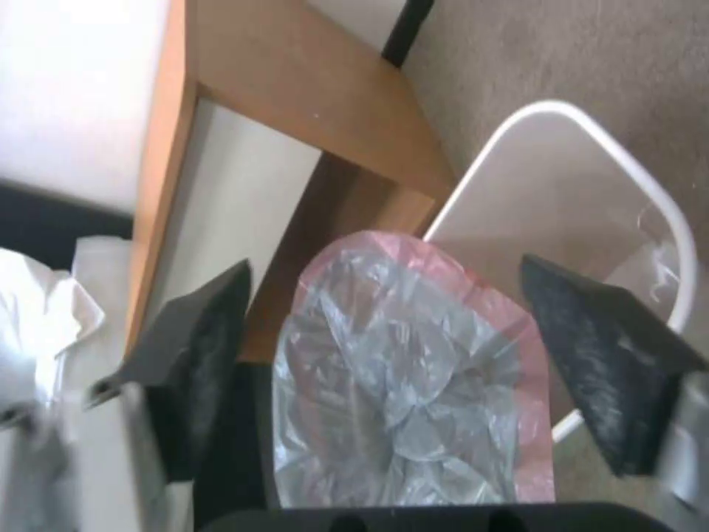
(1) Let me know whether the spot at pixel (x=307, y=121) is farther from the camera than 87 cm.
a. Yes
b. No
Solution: b
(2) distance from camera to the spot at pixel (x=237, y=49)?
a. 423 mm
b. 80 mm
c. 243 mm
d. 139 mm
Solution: a
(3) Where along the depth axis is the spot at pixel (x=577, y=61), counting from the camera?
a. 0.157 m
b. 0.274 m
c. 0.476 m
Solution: c
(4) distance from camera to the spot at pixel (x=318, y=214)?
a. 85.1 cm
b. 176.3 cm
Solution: a
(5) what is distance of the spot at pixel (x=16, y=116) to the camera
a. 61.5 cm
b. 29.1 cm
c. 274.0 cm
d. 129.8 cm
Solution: a
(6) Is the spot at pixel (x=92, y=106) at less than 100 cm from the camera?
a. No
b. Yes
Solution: b
